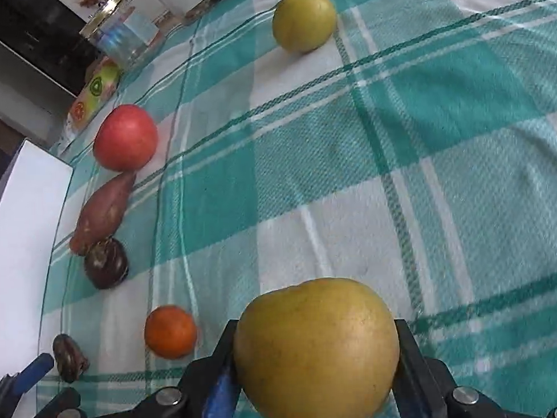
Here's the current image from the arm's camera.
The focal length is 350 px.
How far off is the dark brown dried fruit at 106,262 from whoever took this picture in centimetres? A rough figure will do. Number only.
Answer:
25
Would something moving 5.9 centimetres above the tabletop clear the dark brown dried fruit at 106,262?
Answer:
Yep
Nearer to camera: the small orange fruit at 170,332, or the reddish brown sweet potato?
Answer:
small orange fruit
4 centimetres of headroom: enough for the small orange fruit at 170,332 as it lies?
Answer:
Yep
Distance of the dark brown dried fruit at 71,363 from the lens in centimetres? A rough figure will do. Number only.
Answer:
23
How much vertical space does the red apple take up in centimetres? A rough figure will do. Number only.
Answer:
5
